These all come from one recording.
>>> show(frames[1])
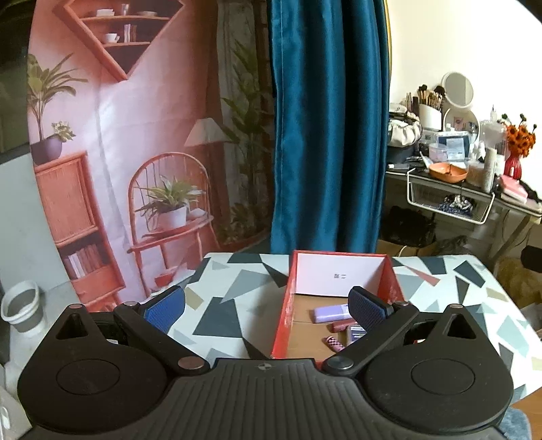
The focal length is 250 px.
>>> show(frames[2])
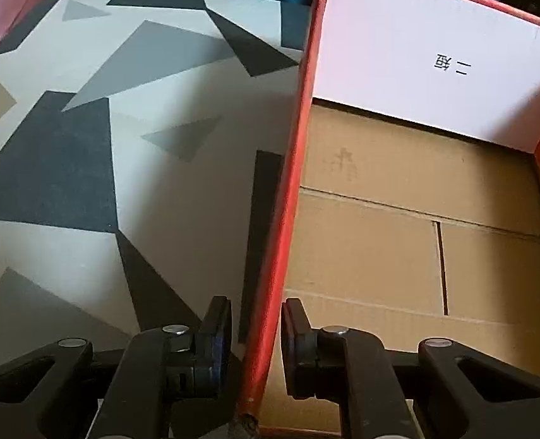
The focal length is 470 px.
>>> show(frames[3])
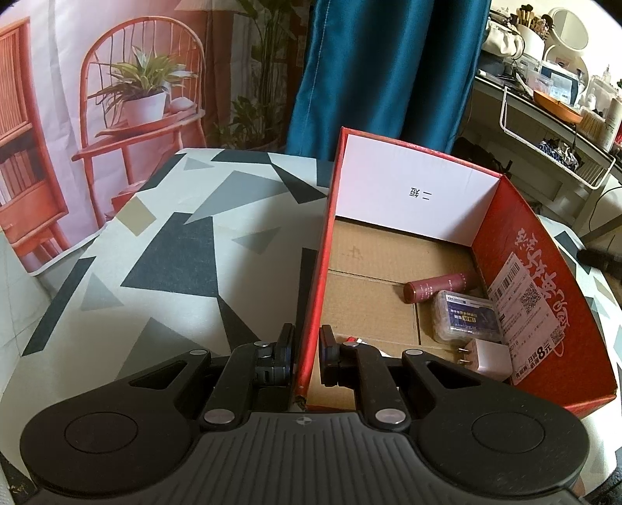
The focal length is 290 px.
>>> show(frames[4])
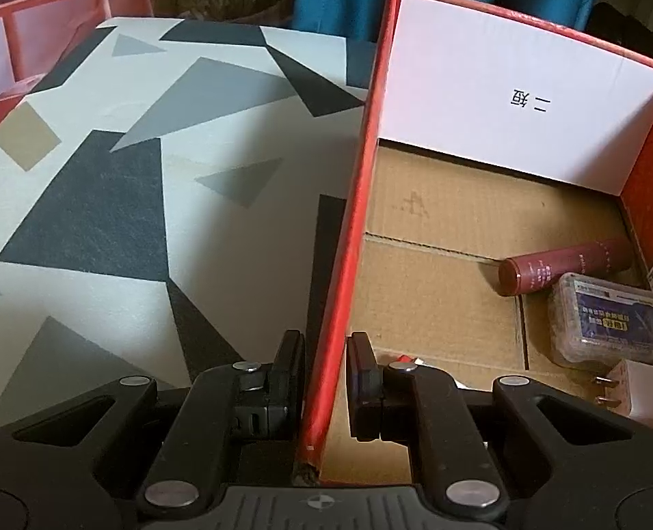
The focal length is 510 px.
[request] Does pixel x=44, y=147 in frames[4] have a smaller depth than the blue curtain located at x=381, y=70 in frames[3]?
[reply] yes
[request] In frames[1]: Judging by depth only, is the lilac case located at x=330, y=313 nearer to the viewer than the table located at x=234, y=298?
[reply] yes
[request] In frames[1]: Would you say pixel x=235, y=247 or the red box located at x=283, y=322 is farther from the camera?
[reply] pixel x=235, y=247
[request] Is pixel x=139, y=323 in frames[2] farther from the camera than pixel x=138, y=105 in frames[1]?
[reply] no
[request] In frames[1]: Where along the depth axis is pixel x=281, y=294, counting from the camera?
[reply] 60.0 cm
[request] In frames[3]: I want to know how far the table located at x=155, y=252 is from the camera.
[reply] 28.8 cm
